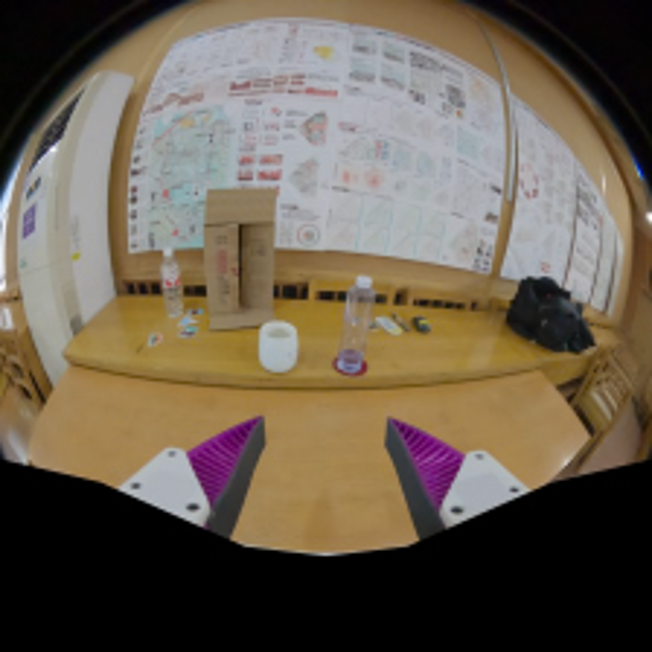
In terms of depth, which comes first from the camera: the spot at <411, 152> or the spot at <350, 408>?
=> spot at <350, 408>
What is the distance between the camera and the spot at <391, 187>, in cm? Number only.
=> 84.1
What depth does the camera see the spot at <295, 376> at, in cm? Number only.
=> 59.0
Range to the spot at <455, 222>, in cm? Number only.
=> 92.8
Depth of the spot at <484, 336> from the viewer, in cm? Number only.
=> 89.1
